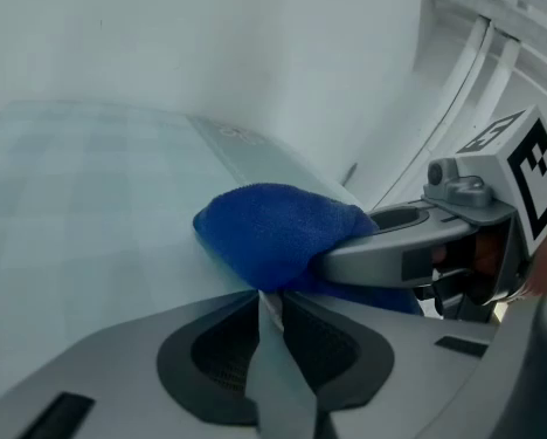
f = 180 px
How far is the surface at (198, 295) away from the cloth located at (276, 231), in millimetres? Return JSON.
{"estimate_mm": 70}
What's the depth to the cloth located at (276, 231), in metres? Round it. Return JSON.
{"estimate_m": 0.10}
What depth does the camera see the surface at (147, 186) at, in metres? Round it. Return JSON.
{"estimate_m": 0.15}
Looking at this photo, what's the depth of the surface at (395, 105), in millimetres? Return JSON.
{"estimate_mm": 865}
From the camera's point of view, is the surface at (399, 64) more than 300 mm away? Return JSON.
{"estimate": true}
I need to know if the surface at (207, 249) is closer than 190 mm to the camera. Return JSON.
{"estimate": true}
